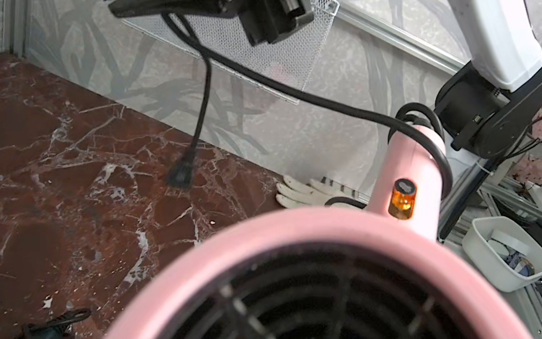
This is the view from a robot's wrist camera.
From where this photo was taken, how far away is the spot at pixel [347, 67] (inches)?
approximately 28.4 inches
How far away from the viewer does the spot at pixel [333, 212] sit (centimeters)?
approximately 6.9 centimeters
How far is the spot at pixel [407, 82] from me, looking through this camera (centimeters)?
approximately 70.6 centimeters
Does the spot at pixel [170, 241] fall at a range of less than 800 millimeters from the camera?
yep
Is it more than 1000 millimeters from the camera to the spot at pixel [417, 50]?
nope
